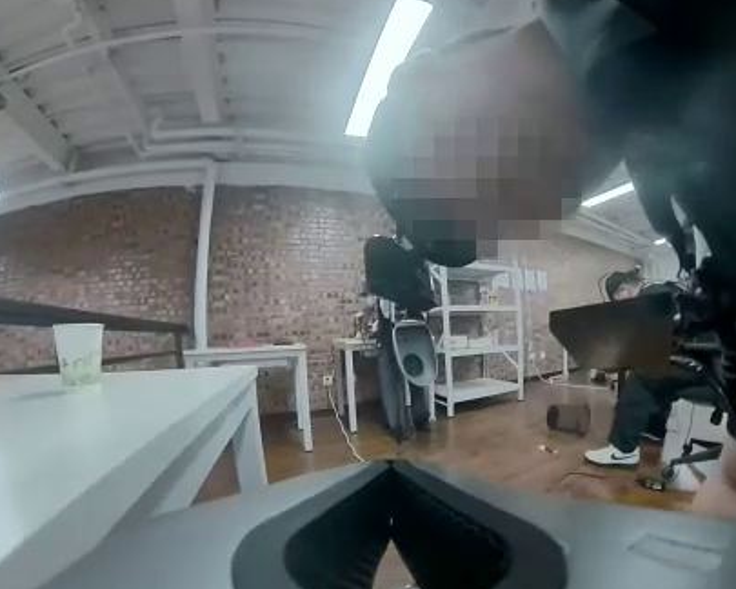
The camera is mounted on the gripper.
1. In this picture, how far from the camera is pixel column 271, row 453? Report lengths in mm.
1621 mm or so.
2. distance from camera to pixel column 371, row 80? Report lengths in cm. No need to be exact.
I'd estimate 148 cm.
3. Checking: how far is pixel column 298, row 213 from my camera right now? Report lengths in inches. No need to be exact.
106 in.
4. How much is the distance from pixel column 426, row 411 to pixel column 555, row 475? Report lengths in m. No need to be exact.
1.08 m or so.
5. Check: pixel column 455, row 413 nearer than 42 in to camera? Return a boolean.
False
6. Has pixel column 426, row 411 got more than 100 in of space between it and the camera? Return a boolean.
False
